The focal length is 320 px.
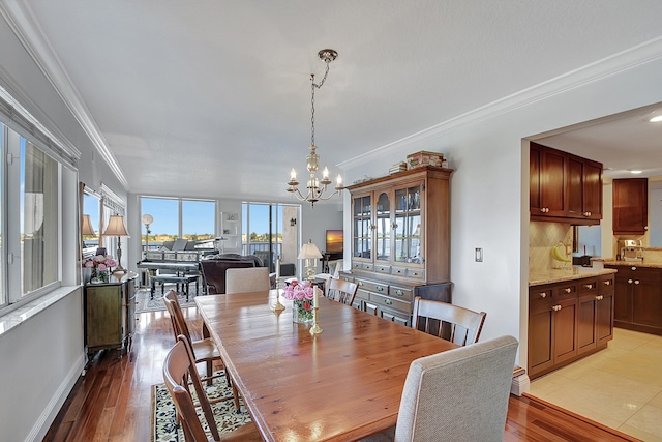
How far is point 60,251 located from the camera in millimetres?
2844

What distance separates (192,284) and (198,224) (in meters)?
1.62

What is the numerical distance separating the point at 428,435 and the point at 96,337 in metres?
3.61

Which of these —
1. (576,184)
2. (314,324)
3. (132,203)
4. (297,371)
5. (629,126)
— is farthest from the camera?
(132,203)

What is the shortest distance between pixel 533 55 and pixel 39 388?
3.83m

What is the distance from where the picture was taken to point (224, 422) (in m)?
2.27

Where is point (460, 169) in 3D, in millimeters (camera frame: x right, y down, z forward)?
(1310, -522, 3213)

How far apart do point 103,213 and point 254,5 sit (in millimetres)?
4612

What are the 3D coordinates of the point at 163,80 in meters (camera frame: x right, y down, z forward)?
(-1.24, -1.05, 2.37)

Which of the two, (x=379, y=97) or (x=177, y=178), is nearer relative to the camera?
(x=379, y=97)

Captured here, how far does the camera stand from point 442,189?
10.7ft

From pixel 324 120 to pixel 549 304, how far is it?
2740 mm

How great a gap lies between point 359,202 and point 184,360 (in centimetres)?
328

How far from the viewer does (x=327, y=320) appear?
81.8 inches

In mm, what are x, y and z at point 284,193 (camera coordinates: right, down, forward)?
(-1202, -729, 8312)

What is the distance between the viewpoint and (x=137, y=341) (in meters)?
3.97

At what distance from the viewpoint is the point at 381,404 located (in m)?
1.06

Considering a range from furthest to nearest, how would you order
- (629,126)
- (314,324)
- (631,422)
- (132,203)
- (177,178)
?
(132,203) > (177,178) > (629,126) > (631,422) > (314,324)

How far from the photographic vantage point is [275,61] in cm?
211

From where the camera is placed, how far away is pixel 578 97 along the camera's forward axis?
2279 mm

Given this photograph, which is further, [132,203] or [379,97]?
[132,203]

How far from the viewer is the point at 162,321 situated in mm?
4855

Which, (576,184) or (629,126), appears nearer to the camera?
(629,126)
